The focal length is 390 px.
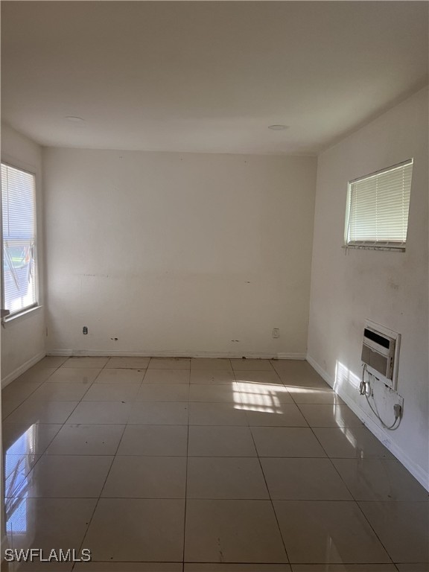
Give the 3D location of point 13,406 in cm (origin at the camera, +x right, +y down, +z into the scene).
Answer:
(-174, 104, 342)

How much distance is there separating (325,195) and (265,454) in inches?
113

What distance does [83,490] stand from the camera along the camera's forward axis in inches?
92.1

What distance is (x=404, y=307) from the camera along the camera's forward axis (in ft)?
8.91

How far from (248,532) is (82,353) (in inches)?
134

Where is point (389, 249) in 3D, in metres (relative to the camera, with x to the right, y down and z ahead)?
(1.30, -0.27, 2.93)

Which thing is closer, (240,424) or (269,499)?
(269,499)

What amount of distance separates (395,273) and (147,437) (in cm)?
219

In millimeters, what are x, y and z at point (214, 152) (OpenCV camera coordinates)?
(4, -1571, 4641)

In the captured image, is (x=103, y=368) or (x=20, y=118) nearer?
(x=20, y=118)

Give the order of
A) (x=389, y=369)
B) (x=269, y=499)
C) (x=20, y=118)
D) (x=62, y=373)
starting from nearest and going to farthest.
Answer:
(x=269, y=499) < (x=389, y=369) < (x=20, y=118) < (x=62, y=373)

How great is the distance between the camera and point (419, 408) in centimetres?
252

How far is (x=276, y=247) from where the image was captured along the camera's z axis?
15.8ft

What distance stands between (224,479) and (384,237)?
6.95 feet

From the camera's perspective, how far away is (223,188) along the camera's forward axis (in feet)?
15.5

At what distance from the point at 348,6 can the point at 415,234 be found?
1.46 m

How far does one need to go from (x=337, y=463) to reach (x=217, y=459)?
0.82m

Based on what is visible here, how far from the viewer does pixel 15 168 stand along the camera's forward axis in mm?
3961

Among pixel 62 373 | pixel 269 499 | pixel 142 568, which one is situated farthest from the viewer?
pixel 62 373

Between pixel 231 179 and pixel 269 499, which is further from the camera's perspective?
pixel 231 179

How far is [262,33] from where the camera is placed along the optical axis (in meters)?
1.94

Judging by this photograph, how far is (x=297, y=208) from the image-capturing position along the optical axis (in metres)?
4.77

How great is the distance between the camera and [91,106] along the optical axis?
3.08 m
